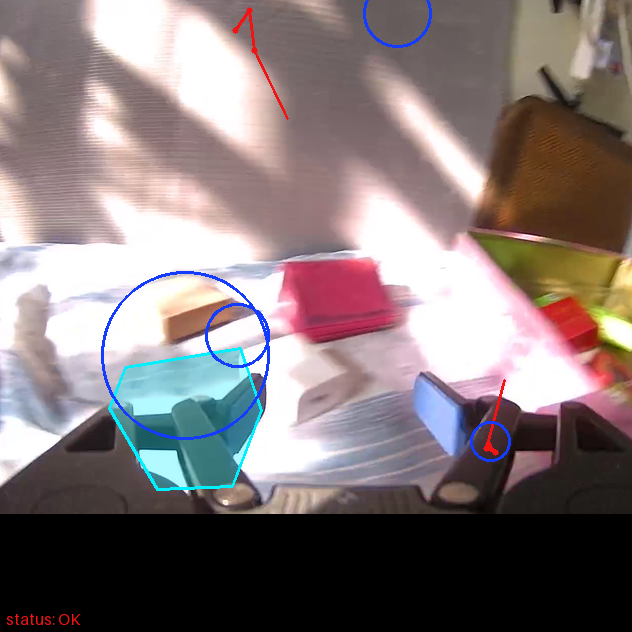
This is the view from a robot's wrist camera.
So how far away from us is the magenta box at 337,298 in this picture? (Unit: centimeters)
around 31.2cm

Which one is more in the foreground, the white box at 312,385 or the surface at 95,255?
the white box at 312,385

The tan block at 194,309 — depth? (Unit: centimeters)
around 27.9cm

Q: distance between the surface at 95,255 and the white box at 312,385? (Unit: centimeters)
around 28.6cm

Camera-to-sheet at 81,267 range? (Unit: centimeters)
around 34.2cm

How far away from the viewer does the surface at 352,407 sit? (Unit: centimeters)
around 22.9cm

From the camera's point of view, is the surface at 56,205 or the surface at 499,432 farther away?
the surface at 56,205

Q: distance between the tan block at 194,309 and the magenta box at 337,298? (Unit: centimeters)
around 11.5cm

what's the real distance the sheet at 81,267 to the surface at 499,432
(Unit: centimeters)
around 39.4cm

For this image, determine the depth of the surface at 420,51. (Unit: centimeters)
around 35.0cm

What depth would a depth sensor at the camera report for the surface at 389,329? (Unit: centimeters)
around 32.2cm

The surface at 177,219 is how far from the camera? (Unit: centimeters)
around 39.1cm

